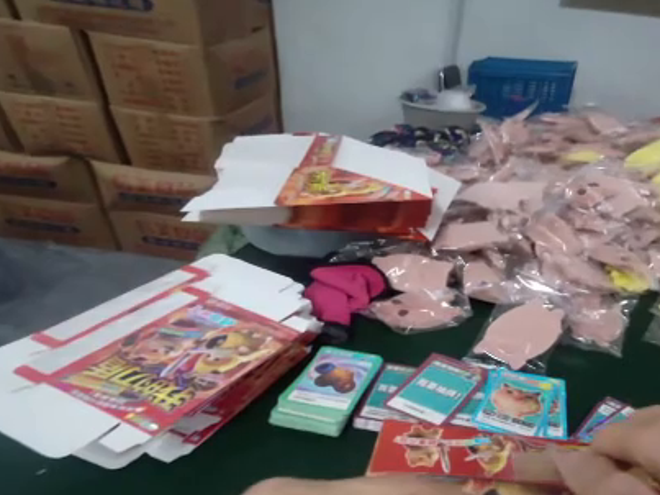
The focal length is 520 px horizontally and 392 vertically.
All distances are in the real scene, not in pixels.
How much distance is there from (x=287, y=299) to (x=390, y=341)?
119 mm

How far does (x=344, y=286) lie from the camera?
0.593 metres

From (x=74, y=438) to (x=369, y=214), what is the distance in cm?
38.2

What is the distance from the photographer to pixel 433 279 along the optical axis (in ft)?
1.996

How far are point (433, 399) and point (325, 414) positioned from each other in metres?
0.087

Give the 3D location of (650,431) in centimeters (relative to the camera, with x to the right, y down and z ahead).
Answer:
(9.2, 7.0, 12.8)

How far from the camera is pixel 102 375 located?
0.409m

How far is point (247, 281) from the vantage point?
1.744 ft

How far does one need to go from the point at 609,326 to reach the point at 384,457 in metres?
0.408

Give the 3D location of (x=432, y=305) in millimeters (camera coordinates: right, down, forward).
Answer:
(116, 87, 572)

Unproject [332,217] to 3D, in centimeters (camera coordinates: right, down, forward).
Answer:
(0.7, -4.4, 60.3)

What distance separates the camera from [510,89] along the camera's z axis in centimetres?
145.8

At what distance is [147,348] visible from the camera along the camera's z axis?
0.437 meters

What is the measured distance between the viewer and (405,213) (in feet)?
1.969

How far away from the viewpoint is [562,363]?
0.498 metres

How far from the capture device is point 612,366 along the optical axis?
492 millimetres
